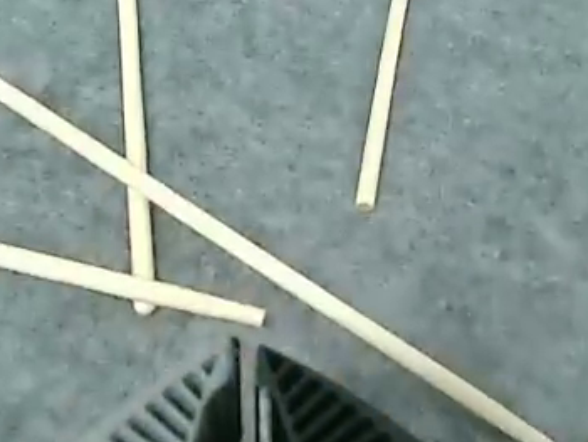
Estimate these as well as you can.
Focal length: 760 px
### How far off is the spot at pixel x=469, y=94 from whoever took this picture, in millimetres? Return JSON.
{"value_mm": 252}

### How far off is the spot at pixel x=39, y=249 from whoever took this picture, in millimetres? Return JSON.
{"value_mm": 198}

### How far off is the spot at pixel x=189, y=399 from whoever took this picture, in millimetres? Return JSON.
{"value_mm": 111}

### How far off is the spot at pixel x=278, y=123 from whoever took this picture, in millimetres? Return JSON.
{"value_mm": 231}

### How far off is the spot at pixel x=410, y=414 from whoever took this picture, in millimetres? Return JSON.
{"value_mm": 194}

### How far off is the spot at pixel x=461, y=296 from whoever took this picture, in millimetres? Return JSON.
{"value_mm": 214}

